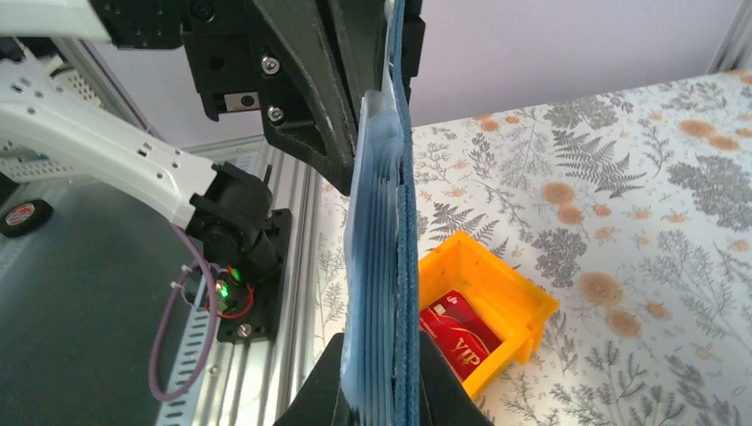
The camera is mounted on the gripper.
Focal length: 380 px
Lining my fingers up with the red card seen at (466,339) takes a sideways move of 8 cm right.
The approach-axis offset between the TCP and the red card seen at (466,339) is 22 cm.
